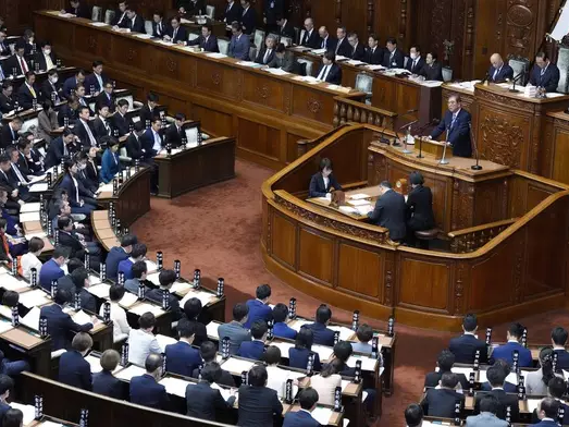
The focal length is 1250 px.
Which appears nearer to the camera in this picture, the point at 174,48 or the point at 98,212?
the point at 98,212

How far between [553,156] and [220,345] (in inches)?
267

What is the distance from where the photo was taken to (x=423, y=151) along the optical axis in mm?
17353

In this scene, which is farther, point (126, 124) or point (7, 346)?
point (126, 124)

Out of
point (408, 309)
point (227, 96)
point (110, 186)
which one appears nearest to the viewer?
point (408, 309)

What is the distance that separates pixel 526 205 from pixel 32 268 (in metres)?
6.79

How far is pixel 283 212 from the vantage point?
17.0 metres

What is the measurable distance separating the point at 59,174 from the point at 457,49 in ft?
29.5

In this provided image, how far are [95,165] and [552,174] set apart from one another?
690 centimetres

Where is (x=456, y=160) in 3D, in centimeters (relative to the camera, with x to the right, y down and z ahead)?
(235, -72, 1711)

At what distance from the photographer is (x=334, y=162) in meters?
19.3

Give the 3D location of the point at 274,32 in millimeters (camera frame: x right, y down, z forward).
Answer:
(-210, -3885, 26812)

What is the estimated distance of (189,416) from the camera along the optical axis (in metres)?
11.3

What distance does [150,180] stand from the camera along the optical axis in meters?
20.6

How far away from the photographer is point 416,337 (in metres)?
15.6

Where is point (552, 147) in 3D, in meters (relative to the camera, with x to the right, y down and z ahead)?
(3.75, -0.92, 17.53)

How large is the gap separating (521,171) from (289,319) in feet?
15.7

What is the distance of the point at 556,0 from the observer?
69.9 ft

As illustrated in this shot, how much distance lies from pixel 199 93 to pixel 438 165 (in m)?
7.91

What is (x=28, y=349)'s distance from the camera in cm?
1206

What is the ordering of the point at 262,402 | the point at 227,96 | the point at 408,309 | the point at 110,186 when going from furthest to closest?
the point at 227,96, the point at 110,186, the point at 408,309, the point at 262,402

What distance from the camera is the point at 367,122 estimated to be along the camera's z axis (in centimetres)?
1973

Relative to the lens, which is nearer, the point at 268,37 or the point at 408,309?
the point at 408,309
